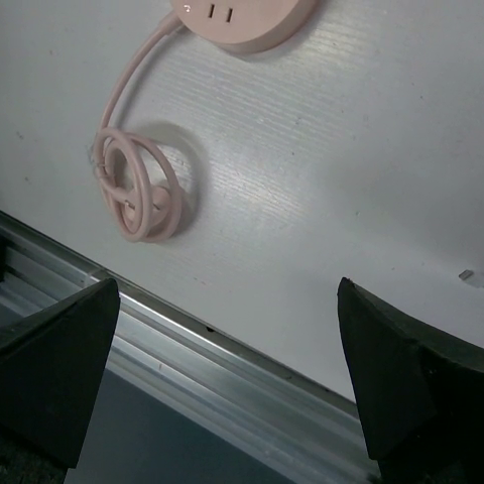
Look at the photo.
fingertip distance (the plug at [242, 25]):
17.5cm
